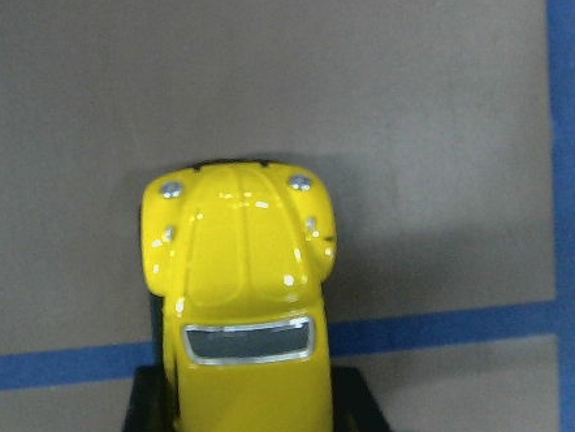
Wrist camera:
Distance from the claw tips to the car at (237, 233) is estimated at 4.9 cm.
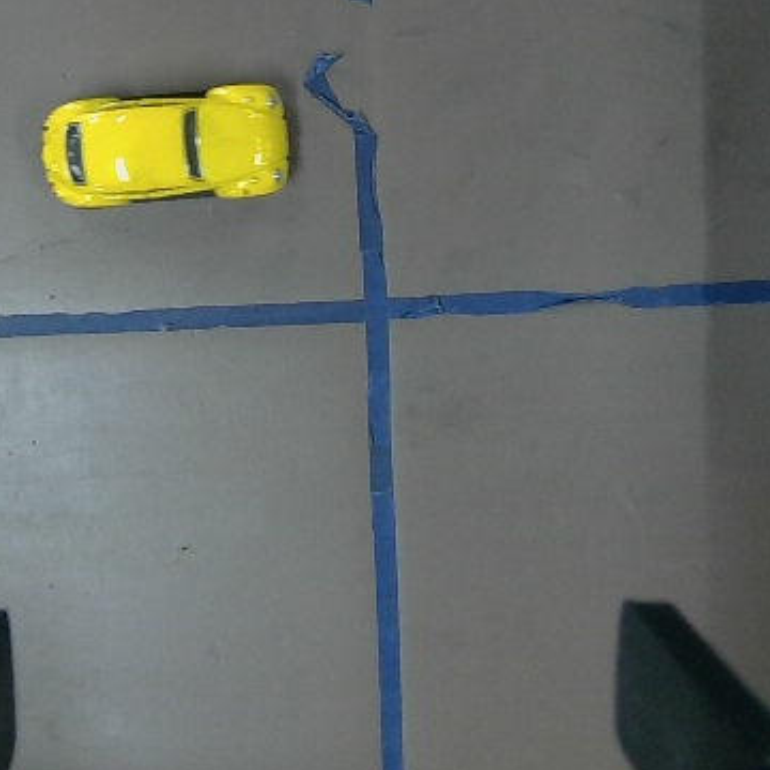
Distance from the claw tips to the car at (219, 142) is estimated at 28.1 cm.
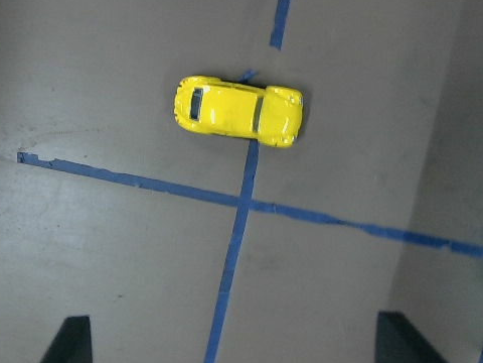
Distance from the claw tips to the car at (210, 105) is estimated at 23.5 cm.
